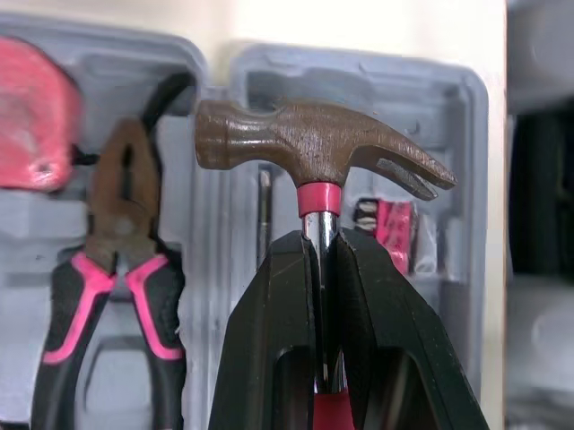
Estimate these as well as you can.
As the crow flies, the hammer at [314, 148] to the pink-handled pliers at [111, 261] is 9.9 cm.
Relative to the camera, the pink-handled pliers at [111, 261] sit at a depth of 14.2 cm.
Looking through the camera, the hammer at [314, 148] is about 9.5 cm away.
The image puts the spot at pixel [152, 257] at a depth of 14.5 cm.
